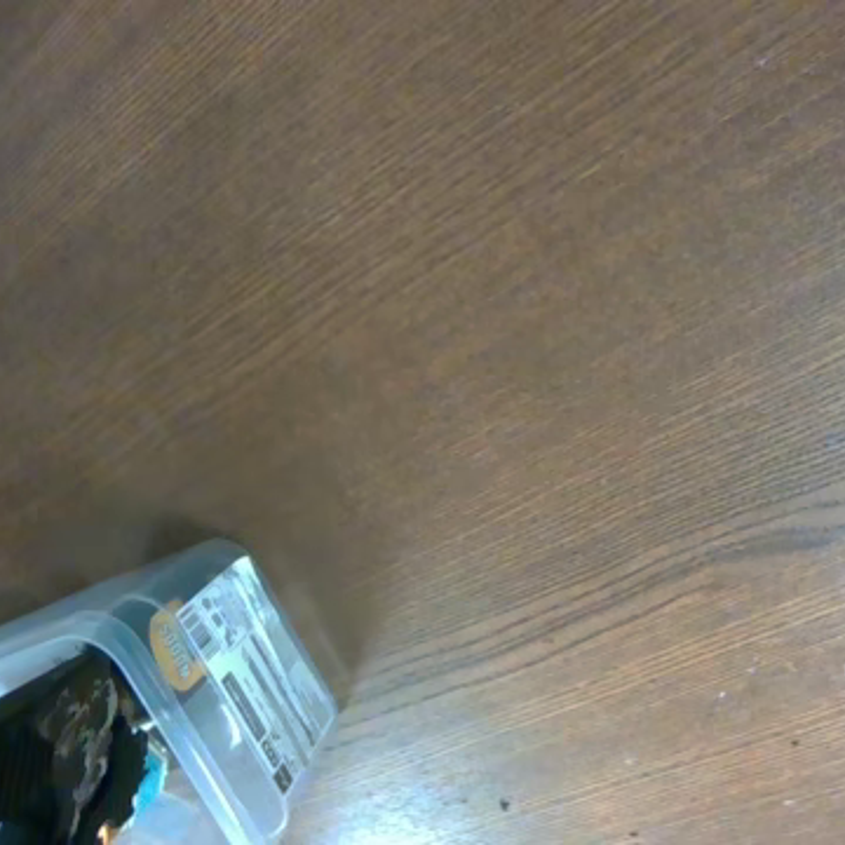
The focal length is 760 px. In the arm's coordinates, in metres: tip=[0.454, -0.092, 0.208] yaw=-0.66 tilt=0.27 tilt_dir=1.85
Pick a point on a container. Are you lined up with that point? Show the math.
Container: at (188, 623)
Going straight down, the gripper lands at: (607, 368)
Error right in the image ≈ -0.151 m
Error up in the image ≈ -0.094 m
Image right, in the arm's axes = (cos(yaw), sin(yaw)) = (cos(-0.66), sin(-0.66)) = (0.790, -0.613)
Image up, in the arm's axes = (-sin(yaw), cos(yaw)) = (0.613, 0.790)
Move = error right × image right + error up × image up = -0.151 × (0.790, -0.613) + (-0.094) × (0.613, 0.790) = (-0.177, 0.018) m
New position = tip + move = (0.454, -0.092) + (-0.177, 0.018) = (0.277, -0.074) m
Distance to move = √((-0.177)² + 0.018²) = 0.178 m
Lined up (within 0.02 m)? 0.178 ≥ 0.02, so no
